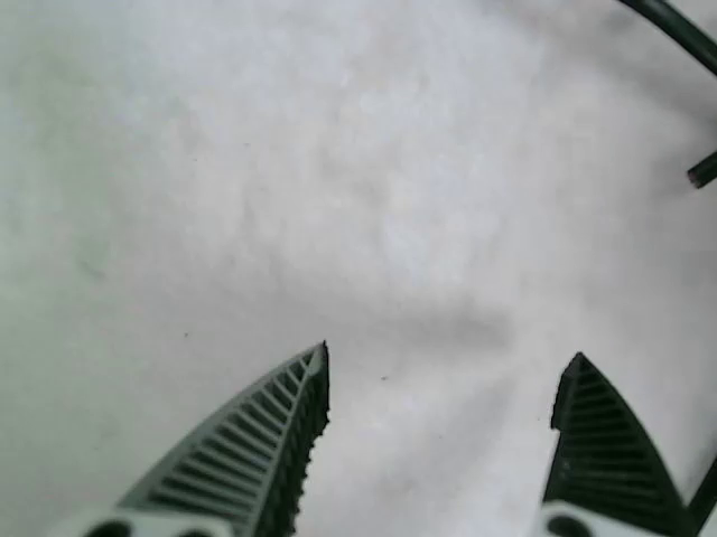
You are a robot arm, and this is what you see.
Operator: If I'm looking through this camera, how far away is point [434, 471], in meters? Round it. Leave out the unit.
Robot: 0.14
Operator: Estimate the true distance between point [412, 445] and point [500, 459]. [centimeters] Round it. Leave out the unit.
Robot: 2
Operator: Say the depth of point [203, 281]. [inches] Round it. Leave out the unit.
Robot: 5
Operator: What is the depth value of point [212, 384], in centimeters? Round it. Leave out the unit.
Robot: 14
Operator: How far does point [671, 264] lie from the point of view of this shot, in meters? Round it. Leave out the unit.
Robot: 0.12
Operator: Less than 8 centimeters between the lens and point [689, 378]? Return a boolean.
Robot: False
